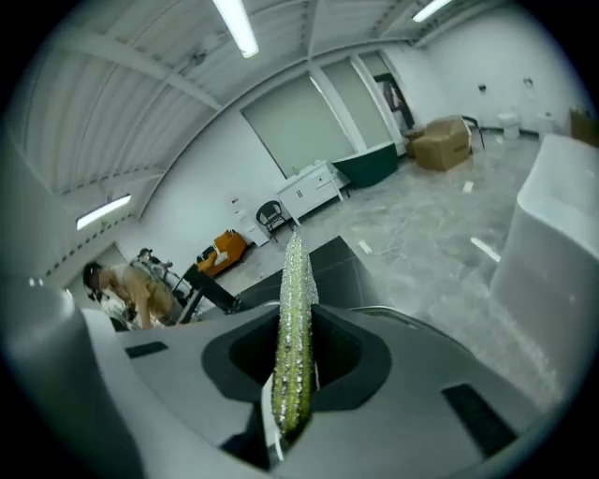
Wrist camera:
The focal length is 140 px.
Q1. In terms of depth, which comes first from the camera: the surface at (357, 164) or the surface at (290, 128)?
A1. surface at (357, 164)

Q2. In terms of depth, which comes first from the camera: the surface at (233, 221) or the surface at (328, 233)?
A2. surface at (328, 233)

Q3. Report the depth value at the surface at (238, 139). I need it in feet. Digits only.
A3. 7.8

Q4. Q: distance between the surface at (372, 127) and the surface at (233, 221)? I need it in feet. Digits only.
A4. 12.2

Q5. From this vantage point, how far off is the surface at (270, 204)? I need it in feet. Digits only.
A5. 9.2

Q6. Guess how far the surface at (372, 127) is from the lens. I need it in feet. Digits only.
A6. 7.7

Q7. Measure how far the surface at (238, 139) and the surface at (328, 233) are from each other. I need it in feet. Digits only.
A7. 8.3

